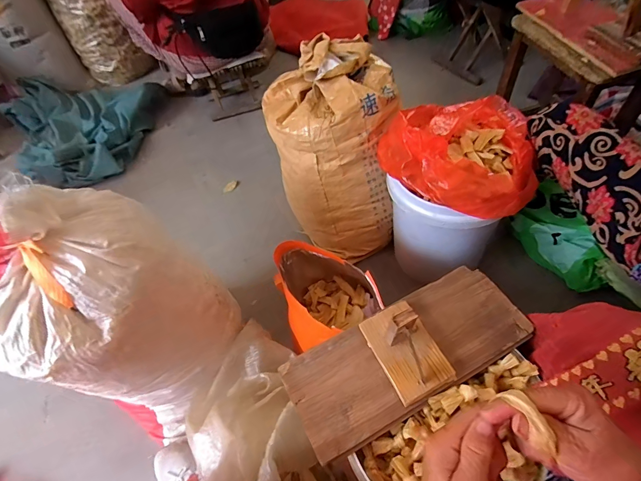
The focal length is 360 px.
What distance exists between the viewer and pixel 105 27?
1794 mm

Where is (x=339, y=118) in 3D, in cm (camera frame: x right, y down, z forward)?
(4.3, -26.4, 78.9)

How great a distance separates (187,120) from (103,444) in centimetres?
129.2

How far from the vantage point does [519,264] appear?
1.00 metres

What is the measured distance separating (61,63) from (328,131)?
1708 mm

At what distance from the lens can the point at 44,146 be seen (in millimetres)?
1598

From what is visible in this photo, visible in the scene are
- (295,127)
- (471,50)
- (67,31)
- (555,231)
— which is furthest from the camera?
(67,31)

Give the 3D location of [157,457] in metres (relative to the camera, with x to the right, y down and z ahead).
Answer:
(-0.352, 0.473, 0.777)

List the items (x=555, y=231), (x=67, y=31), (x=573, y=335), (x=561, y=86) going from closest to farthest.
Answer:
(x=573, y=335) → (x=555, y=231) → (x=561, y=86) → (x=67, y=31)

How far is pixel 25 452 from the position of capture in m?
0.87

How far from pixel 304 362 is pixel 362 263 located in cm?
52.0

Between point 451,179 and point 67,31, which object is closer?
point 451,179

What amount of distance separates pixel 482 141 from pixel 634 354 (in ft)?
1.64

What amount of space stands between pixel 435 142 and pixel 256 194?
28.24 inches

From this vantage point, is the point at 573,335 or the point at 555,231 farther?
the point at 555,231

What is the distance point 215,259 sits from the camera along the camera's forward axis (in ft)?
3.84

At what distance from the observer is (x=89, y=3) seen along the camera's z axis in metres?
1.73

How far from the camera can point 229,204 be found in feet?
4.19

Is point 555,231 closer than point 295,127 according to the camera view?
No

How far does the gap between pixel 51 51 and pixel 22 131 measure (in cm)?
39.5

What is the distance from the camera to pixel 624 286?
667 mm

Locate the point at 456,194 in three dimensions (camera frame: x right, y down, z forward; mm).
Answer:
(272, -91, 697)

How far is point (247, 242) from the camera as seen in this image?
117.4 centimetres
